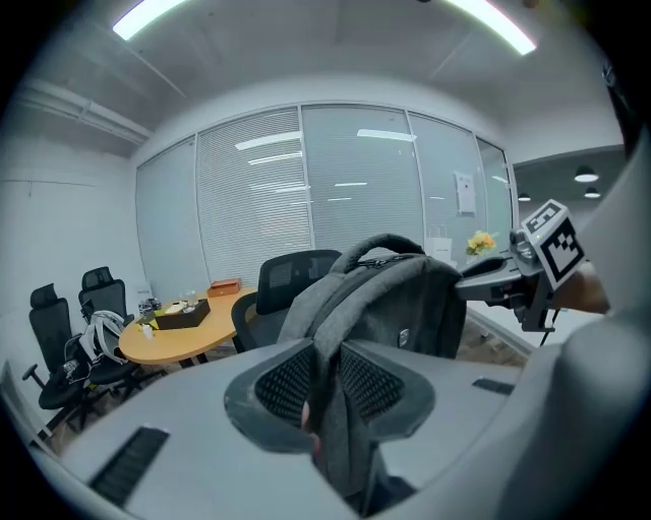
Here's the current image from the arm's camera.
Query: Say whether the spot at (399,163) is located less than 200 centimeters from the camera that shot this. (Y/N)
Result: Y
Query: depth check: the spot at (204,337) vs the spot at (224,184), which is farther
Result: the spot at (224,184)
Query: Judging from the image, how far is the spot at (204,337) from the spot at (399,163)? Round it.
Result: 187 centimeters
